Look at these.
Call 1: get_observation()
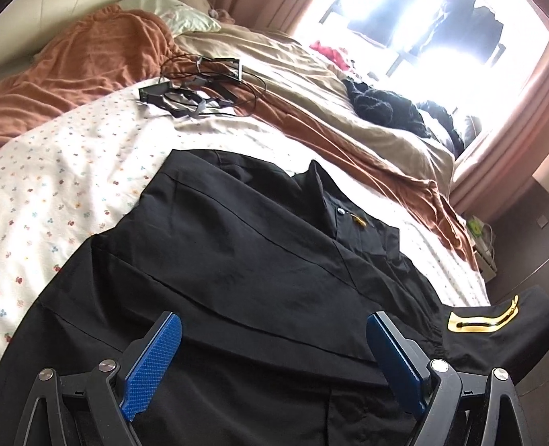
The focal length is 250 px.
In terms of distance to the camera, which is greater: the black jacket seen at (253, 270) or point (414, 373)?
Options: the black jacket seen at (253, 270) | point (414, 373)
the black jacket seen at (253, 270)
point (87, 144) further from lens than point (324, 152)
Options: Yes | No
No
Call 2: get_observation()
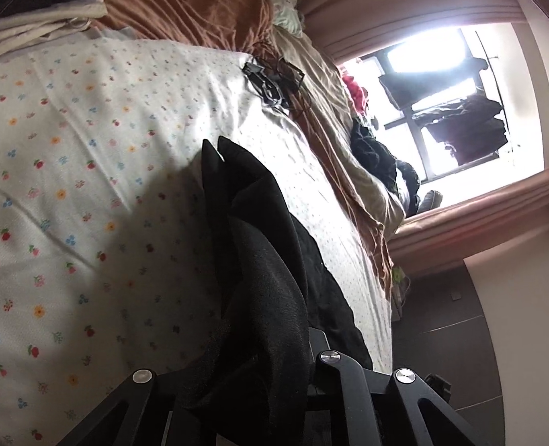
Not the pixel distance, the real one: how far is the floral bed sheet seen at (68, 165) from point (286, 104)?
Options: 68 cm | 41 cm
68 cm
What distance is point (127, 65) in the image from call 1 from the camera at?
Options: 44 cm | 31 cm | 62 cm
44 cm
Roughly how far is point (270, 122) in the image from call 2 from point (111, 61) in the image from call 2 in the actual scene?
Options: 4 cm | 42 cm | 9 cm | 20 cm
42 cm
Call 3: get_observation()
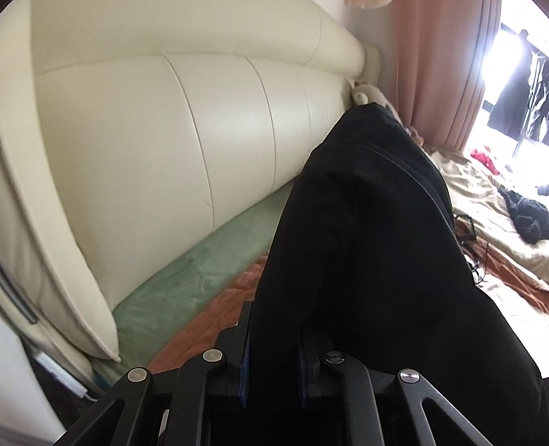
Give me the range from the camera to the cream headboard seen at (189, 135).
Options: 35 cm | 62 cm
35 cm
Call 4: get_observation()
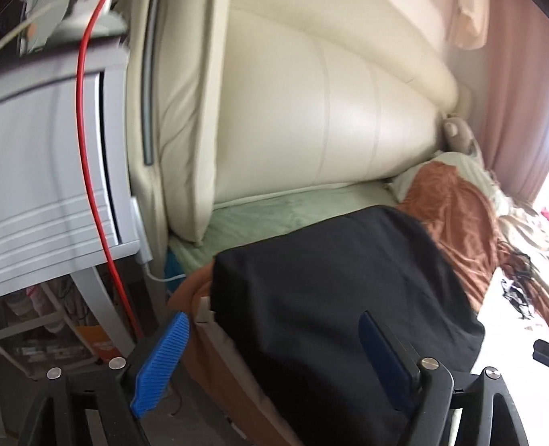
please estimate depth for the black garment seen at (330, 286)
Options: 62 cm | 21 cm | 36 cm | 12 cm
21 cm
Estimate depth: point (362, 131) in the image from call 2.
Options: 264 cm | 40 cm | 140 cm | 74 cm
140 cm
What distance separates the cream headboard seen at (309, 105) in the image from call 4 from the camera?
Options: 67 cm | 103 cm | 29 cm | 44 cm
44 cm
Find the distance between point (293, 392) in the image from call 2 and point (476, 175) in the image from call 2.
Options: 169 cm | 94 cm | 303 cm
303 cm
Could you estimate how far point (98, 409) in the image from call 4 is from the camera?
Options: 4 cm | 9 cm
4 cm
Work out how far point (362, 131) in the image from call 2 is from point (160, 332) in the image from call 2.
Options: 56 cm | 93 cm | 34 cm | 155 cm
155 cm
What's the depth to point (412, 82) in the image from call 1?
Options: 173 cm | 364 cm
173 cm
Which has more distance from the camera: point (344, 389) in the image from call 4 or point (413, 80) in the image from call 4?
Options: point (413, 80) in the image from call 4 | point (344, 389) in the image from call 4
point (413, 80) in the image from call 4
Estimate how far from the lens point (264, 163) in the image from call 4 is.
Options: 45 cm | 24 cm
45 cm
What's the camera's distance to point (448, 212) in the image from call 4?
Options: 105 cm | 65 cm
65 cm
